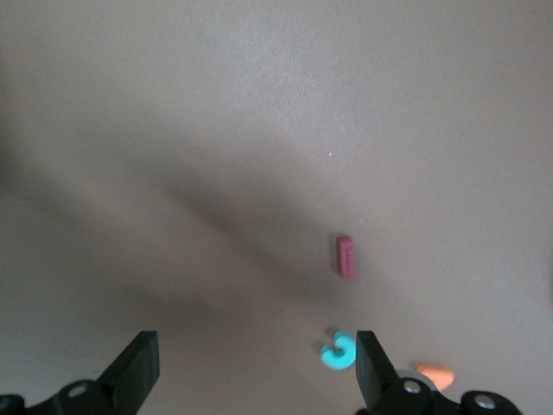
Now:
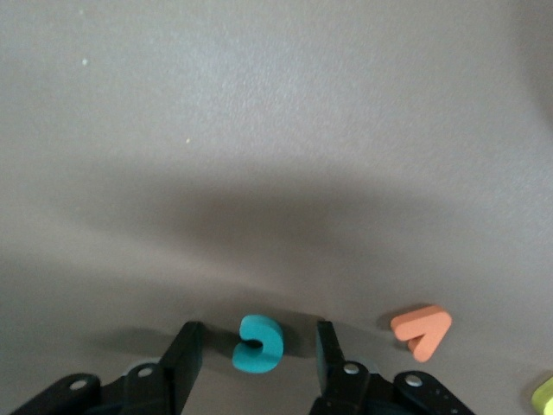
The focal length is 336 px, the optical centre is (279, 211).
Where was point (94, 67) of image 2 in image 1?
[334, 157]
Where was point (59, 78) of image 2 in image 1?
[311, 154]
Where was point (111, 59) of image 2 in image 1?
[346, 157]
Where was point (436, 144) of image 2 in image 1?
[492, 280]
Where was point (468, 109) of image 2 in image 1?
[518, 269]
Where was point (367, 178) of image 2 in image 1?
[447, 282]
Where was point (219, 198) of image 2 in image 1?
[362, 259]
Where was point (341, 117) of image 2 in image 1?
[451, 244]
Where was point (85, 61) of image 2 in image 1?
[331, 152]
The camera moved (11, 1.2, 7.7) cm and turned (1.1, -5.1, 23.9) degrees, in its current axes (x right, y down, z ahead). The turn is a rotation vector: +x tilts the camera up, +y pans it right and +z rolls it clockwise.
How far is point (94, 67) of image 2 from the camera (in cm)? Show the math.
In image 1: (334, 157)
Lens distortion: small
Corrected for the turn = (334, 157) rotated by (-1.1, 5.1, -23.9) degrees = (338, 139)
Parallax in x = 338 - 94 = 244 px
Pixels from centre = 338 - 279 = 59 px
Depth = (focal length * move right - pixels from centre * move ahead) / parallax = (336 * 11 - 59 * 7.7) / 244 = (3696 - 454.3) / 244 = 3241.7 / 244 = 13.3 cm
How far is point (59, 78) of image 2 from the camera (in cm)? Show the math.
In image 1: (311, 154)
Lens distortion: small
Corrected for the turn = (311, 154) rotated by (-1.1, 5.1, -23.9) degrees = (316, 146)
Parallax in x = 316 - 59 = 257 px
Pixels from centre = 316 - 279 = 37 px
Depth = (focal length * move right - pixels from centre * move ahead) / parallax = (336 * 11 - 37 * 7.7) / 257 = (3696 - 284.9) / 257 = 3411.1 / 257 = 13.3 cm
